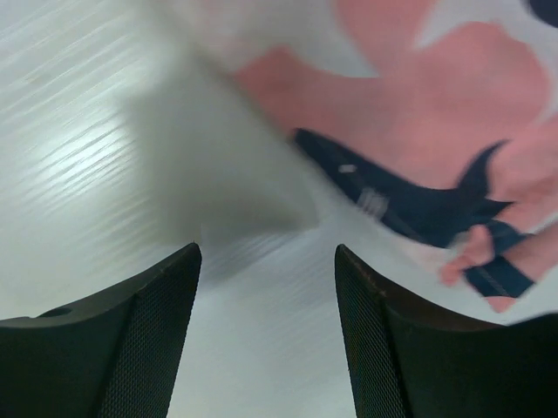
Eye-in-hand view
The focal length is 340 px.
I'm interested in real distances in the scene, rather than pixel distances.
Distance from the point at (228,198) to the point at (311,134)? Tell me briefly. Best guess: 45 millimeters.
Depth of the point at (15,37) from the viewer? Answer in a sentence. I'd estimate 114 millimeters.
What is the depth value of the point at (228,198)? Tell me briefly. About 150 millimeters.
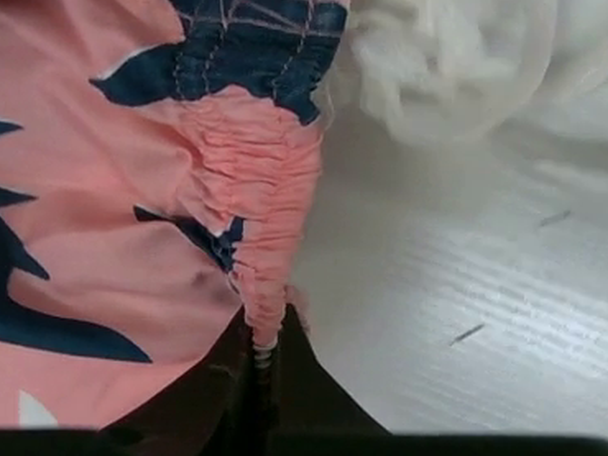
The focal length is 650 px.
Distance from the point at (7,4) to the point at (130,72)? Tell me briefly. Best guess: 30 millimeters.
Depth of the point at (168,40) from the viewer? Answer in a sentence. I'd estimate 130 millimeters.
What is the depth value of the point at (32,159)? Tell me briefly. About 147 millimeters.
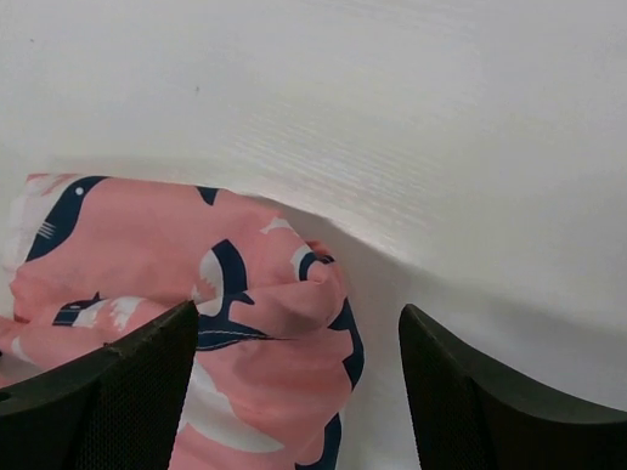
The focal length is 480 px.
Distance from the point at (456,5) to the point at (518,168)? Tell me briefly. Best guess: 79 millimeters.
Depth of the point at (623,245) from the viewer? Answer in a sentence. I'd estimate 188 millimeters.
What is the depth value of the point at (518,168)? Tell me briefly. About 203 millimeters.
